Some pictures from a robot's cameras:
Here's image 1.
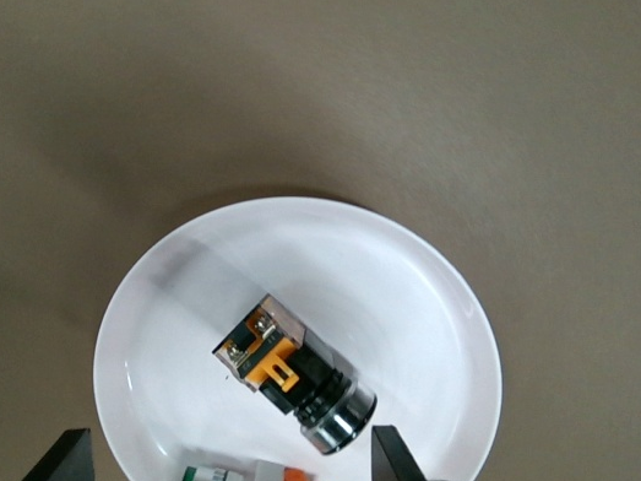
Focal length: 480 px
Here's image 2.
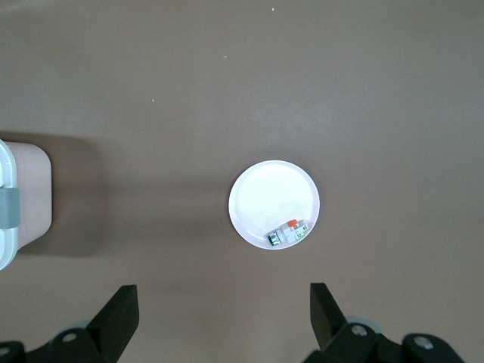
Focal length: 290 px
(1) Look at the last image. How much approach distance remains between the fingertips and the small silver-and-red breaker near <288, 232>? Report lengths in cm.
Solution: Around 40.8 centimetres
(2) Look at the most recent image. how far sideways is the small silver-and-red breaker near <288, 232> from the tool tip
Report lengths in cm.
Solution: 10.3 centimetres to the right
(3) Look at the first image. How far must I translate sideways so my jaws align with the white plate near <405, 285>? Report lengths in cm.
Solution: 7.5 centimetres to the right
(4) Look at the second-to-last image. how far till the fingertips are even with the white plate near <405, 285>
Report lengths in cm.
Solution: Around 5.2 centimetres
